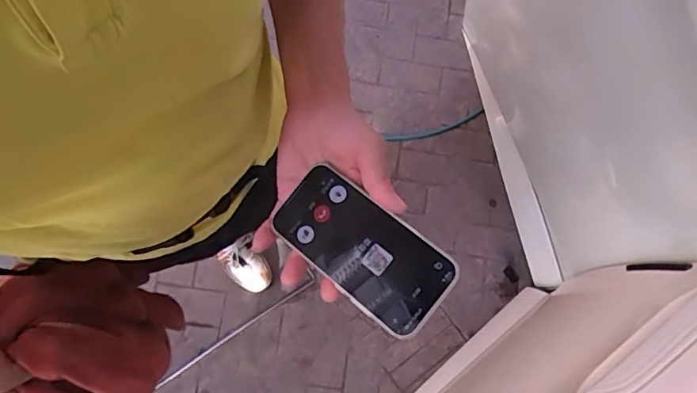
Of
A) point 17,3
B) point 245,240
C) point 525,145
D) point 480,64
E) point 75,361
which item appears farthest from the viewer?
point 245,240

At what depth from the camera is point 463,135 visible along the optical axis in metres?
1.699

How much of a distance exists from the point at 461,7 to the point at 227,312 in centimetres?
133.2

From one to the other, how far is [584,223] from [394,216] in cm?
74.7

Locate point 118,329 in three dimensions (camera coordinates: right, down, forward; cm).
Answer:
(-26.0, 15.0, 57.5)

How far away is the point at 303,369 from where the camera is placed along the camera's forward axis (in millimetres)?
1468

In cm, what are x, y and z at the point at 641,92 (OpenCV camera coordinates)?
(44.7, -15.9, 77.6)

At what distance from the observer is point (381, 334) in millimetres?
1516

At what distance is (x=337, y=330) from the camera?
1.515 meters

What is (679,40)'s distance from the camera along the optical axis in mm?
669

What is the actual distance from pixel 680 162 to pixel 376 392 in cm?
103.6

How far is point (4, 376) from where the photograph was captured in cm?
50.4

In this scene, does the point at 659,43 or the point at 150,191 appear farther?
the point at 659,43

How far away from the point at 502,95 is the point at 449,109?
1.797 feet

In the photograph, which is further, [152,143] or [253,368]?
[253,368]

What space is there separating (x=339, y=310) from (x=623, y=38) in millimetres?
1056

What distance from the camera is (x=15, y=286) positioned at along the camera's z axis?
0.550 m

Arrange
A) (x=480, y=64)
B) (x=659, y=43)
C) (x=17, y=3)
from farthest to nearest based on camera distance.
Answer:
1. (x=480, y=64)
2. (x=659, y=43)
3. (x=17, y=3)

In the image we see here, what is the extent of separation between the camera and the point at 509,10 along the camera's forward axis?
1.054 m

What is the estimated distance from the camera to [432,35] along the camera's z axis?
6.014ft

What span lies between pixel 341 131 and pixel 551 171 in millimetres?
795

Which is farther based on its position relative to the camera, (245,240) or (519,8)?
(245,240)

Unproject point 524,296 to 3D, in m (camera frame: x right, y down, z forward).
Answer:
(0.449, 0.255, 1.295)
